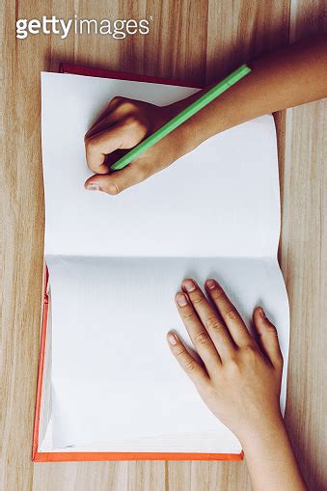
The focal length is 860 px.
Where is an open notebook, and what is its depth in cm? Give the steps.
Pixel: (144, 279)
Edges: (118, 458), (173, 85)
Span in the image = √((173 - 118)² + (458 - 85)²) = 377 px
True span ≈ 37.5 cm
Distance = focal length · true span / span in the image = 860 · 37.5 / 377 = 85.5 cm
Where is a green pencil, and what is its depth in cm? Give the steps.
Pixel: (181, 117)
Edges: (112, 170), (248, 67)
Span in the image = √((248 - 112)² + (170 - 67)²) = 171 px
True span ≈ 14.6 cm
Distance = focal length · true span / span in the image = 860 · 14.6 / 171 = 73.4 cm
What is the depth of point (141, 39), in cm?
88.1
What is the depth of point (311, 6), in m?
0.918
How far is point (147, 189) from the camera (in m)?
0.859
